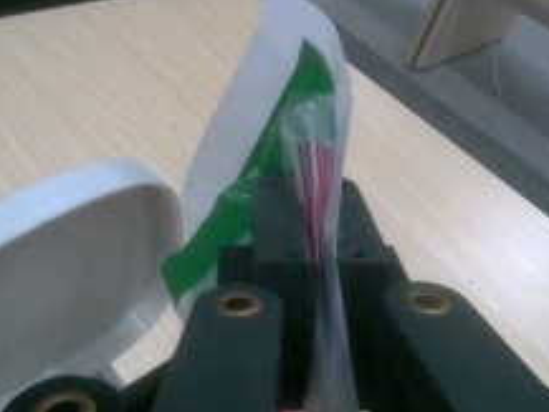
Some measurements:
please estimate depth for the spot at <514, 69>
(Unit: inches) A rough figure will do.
Depth: 77 in.
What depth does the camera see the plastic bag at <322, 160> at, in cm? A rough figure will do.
Approximately 10 cm.
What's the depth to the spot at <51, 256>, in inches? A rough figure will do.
Its depth is about 5 in.
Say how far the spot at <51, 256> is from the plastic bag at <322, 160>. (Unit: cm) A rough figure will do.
roughly 7 cm
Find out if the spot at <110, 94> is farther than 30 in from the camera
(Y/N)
N
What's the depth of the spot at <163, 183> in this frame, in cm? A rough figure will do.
Estimated at 14 cm.
